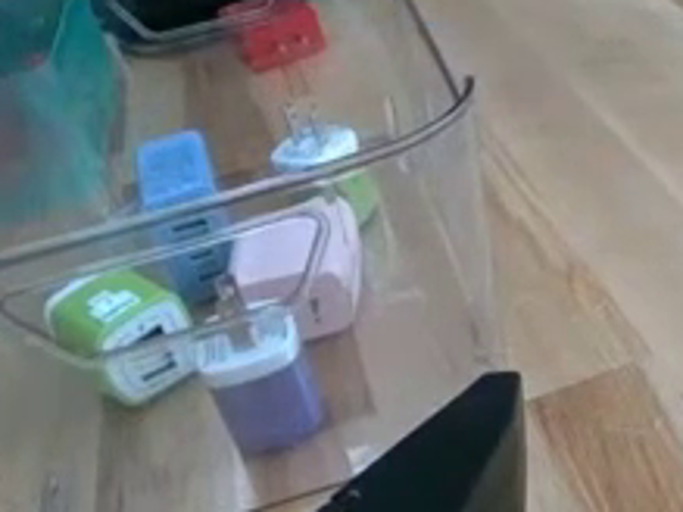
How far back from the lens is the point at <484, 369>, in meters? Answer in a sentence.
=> The distance between the camera and the point at <484, 369> comes out to 0.322 m.
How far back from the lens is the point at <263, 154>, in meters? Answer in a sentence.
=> The distance between the camera and the point at <263, 154> comes out to 0.528 m.
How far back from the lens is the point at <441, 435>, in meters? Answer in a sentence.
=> The distance between the camera and the point at <441, 435> comes out to 0.089 m.
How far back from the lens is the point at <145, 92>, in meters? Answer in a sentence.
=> The distance between the camera and the point at <145, 92> comes out to 0.640 m.
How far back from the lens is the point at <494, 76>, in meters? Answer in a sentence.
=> The distance between the camera and the point at <494, 76> comes out to 0.541 m.
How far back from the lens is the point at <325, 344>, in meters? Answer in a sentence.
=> The distance between the camera and the point at <325, 344> comes out to 0.298 m.
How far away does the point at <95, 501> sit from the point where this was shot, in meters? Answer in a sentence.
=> The camera sees the point at <95, 501> at a depth of 0.310 m.
